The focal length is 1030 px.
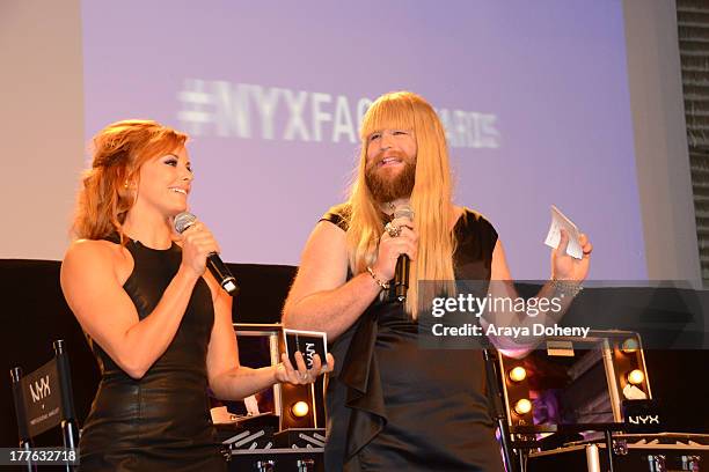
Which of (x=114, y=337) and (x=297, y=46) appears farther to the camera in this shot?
(x=297, y=46)

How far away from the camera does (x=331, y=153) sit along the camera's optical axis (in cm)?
465

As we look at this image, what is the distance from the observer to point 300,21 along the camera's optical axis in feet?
15.4

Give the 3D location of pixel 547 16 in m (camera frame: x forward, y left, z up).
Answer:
(5.15, -0.96, 1.09)

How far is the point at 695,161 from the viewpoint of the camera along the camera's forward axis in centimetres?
560

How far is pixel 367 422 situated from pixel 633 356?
8.71 feet

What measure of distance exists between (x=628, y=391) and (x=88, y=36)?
2.78 m

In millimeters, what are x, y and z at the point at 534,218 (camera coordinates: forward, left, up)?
(4898, -853, 85)

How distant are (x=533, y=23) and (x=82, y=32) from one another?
2.17 metres

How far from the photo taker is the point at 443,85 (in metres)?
4.85

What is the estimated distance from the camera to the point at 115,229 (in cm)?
253

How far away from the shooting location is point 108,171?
8.37 feet

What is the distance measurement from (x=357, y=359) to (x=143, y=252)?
1.96 ft

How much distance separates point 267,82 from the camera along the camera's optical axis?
457 centimetres

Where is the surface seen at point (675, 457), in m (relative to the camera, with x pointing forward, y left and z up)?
(3.96, -1.23, -0.85)

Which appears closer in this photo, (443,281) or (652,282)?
(443,281)

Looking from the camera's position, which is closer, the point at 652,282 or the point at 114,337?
the point at 114,337

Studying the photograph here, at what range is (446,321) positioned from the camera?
234 cm

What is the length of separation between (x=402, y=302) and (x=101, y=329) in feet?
2.22

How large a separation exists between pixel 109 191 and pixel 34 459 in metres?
1.29

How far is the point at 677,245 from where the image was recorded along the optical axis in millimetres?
5453
